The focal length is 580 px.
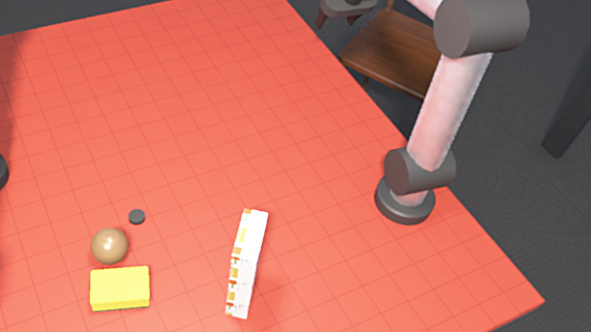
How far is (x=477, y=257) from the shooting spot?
113.9cm

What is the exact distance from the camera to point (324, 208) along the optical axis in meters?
1.161

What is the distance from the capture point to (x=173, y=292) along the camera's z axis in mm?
991

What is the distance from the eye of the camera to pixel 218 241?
3.521 feet

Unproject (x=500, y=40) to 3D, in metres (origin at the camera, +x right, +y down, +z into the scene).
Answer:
(0.293, -0.179, 0.866)

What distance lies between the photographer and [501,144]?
2.710 meters

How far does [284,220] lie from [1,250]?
52.3cm

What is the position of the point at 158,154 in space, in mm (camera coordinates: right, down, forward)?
(-285, -24, 1189)

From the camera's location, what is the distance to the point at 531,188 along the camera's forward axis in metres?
2.556

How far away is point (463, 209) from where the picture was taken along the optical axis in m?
1.212

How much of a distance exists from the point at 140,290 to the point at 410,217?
0.529 metres

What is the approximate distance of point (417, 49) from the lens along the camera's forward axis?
231.6 centimetres

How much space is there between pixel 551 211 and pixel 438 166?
163.5cm
